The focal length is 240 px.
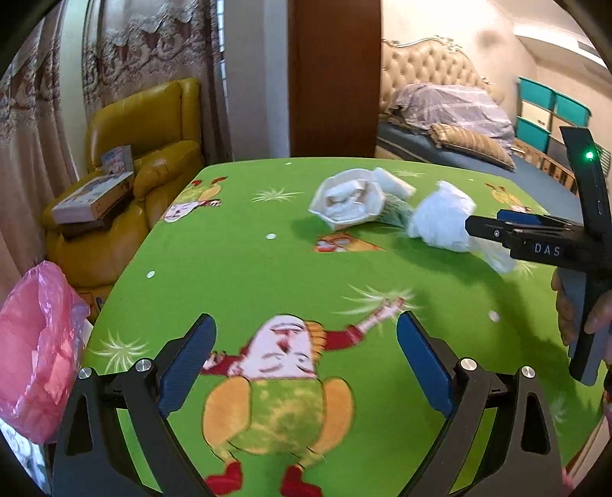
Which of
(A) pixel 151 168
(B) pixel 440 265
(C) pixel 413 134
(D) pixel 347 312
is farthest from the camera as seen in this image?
(C) pixel 413 134

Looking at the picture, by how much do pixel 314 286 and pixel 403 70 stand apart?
6.831ft

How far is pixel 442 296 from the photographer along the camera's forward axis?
19.3 centimetres

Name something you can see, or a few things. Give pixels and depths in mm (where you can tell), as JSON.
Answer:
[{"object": "bin liner", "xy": [34, 344]}, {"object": "armchair", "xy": [152, 126], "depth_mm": 980}]

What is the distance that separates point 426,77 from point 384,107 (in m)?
0.564

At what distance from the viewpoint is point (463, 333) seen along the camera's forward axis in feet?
0.527

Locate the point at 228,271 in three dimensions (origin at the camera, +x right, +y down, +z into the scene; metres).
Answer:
(-0.079, 0.018, 0.223)

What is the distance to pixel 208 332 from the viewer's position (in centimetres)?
9.7

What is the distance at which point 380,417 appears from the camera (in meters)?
0.121

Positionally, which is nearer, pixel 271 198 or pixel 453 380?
pixel 453 380

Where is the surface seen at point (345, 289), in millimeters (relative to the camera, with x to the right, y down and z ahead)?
(32, 32, 204)

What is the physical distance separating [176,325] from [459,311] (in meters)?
0.250

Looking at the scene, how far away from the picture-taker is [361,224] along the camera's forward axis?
0.907 feet

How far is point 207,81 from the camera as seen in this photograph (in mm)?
1135

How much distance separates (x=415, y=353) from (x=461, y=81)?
2.646 metres

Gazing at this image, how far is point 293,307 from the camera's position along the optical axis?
0.191 m

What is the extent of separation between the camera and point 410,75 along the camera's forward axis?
1.427 m

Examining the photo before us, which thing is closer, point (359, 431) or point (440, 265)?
point (359, 431)
